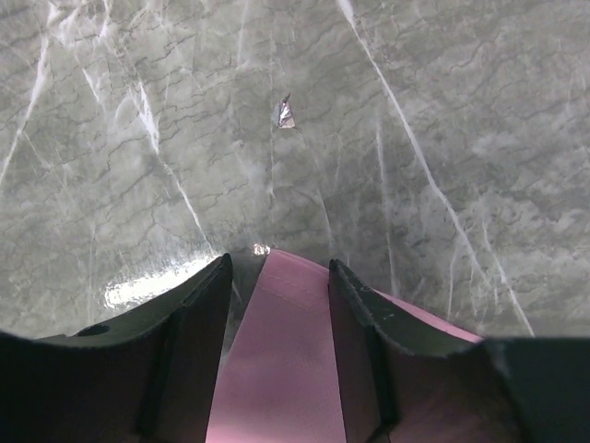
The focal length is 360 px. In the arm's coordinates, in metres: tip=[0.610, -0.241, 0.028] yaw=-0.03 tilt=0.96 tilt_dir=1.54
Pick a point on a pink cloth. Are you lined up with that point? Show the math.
Pink cloth: at (277, 394)
Where the gripper would land if it went straight down: (279, 266)
Error right in the image ≈ 0.000 m
Error up in the image ≈ -0.053 m
Image right, in the arm's axes = (cos(yaw), sin(yaw)) = (cos(-0.03), sin(-0.03)) = (1.000, -0.030)
Image up, in the arm's axes = (-sin(yaw), cos(yaw)) = (0.030, 1.000)
Move = error right × image right + error up × image up = 0.000 × (1.000, -0.030) + (-0.053) × (0.030, 1.000) = (-0.002, -0.053) m
Goal = tip + move = (0.610, -0.241) + (-0.002, -0.053) = (0.608, -0.294) m
Length of the move = √((-0.002)² + (-0.053)²) = 0.053 m
Lined up (within 0.02 m)? 0.053 ≥ 0.02, so no
